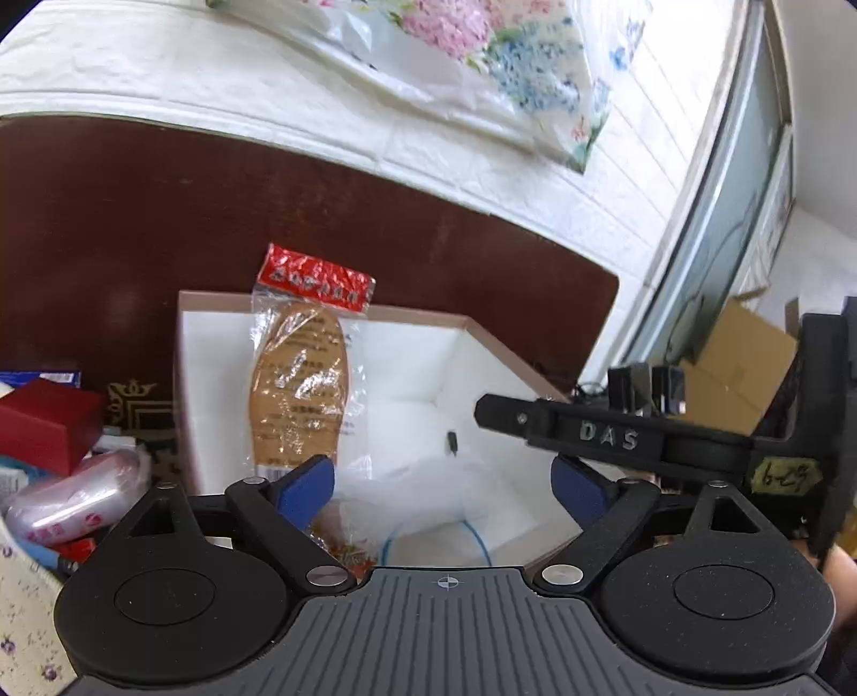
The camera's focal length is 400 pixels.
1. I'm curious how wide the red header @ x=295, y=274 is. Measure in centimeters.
3.4 cm
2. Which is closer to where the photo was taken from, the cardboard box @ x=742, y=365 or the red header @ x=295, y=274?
the red header
